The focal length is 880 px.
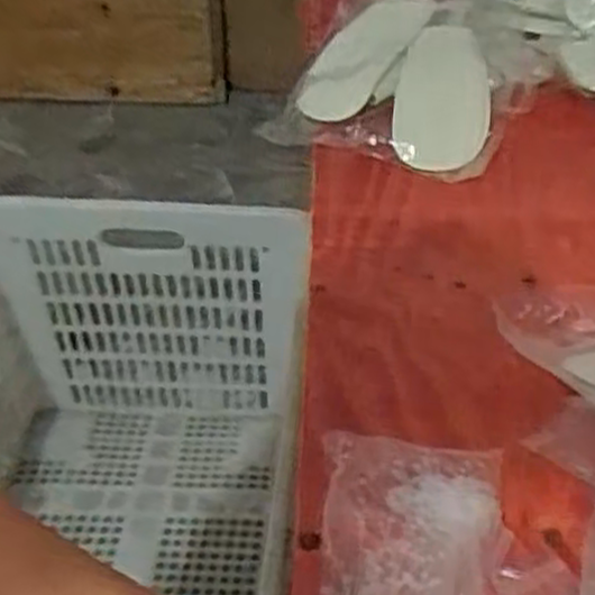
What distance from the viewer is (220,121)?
7.030 ft

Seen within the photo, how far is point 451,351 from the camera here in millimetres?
792

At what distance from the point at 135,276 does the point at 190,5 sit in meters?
1.141

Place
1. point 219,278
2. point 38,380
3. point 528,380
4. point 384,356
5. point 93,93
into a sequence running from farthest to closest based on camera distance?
point 93,93, point 38,380, point 219,278, point 384,356, point 528,380

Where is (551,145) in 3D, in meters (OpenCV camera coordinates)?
(0.292, -0.175, 1.000)

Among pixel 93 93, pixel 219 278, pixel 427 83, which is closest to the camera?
pixel 427 83

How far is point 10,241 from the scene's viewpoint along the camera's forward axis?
1.262 m

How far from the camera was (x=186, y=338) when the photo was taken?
4.440 ft

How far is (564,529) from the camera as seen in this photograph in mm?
650

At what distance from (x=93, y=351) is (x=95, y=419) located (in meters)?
0.122

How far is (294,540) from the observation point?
2.158 ft

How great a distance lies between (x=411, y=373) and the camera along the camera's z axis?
0.790 m

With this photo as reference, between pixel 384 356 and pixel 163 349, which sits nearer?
pixel 384 356

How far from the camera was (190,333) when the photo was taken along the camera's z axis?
134.7 centimetres

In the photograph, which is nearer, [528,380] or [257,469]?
[528,380]

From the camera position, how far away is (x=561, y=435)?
2.169 feet

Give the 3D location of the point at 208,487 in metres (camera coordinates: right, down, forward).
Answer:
(-0.133, 0.286, 1.340)

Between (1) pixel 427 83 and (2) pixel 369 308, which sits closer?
(2) pixel 369 308

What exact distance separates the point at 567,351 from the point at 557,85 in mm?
517

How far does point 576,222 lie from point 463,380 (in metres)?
0.280

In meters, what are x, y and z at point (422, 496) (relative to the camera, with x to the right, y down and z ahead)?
(0.094, 0.151, 0.655)

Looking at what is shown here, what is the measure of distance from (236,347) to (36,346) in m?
0.297

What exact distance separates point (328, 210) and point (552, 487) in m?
0.428
